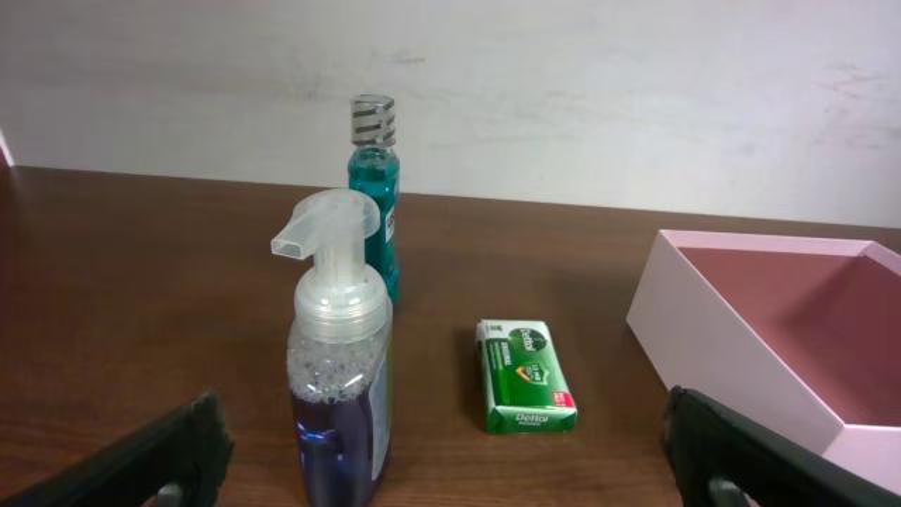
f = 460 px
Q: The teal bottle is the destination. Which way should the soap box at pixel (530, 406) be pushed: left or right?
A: left
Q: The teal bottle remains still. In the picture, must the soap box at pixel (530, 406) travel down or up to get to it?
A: up
